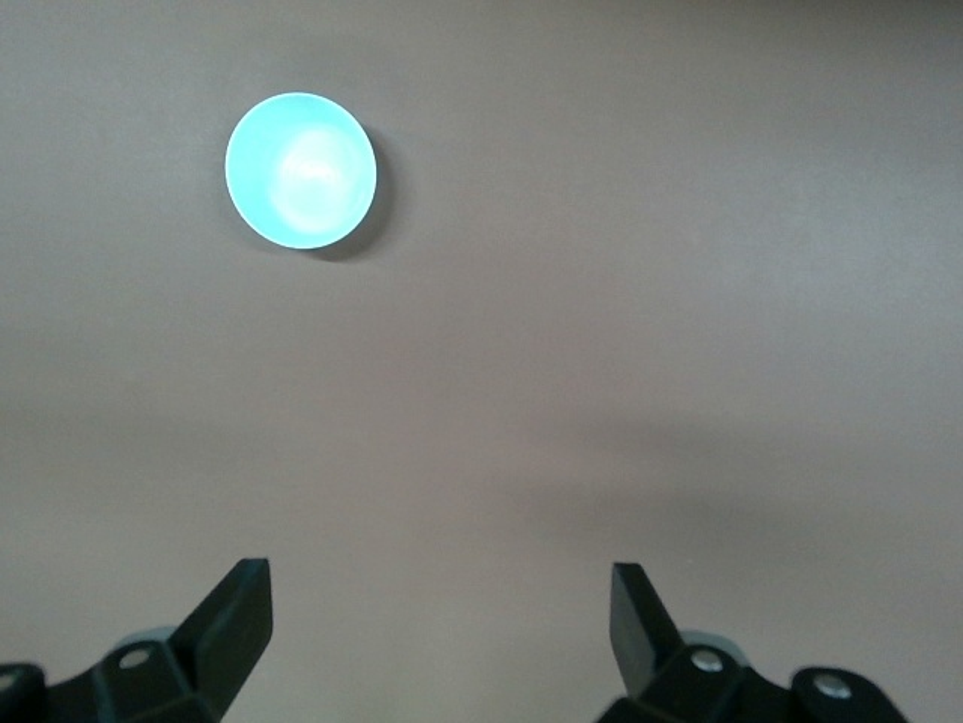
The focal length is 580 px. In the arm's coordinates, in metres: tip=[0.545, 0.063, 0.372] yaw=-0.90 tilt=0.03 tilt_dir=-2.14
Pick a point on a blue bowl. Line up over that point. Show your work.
Blue bowl: pixel (298, 164)
Going straight down, the gripper lands at: (465, 370)
Offset right in the image ≈ -0.140 m
Offset up in the image ≈ 0.182 m
Image right, in the arm's axes = (cos(yaw), sin(yaw)) = (cos(-0.90), sin(-0.90)) = (0.622, -0.783)
Image up, in the arm's axes = (-sin(yaw), cos(yaw)) = (0.783, 0.622)
Move = offset right · image right + offset up · image up = -0.140 · (0.622, -0.783) + 0.182 · (0.783, 0.622) = (0.055, 0.223) m
Goal = tip + move = (0.545, 0.063) + (0.055, 0.223) = (0.600, 0.286) m
Distance to move = √(0.055² + 0.223²) = 0.230 m
Lined up to begin with (within 0.02 m)? 0.230 ≥ 0.02, so no
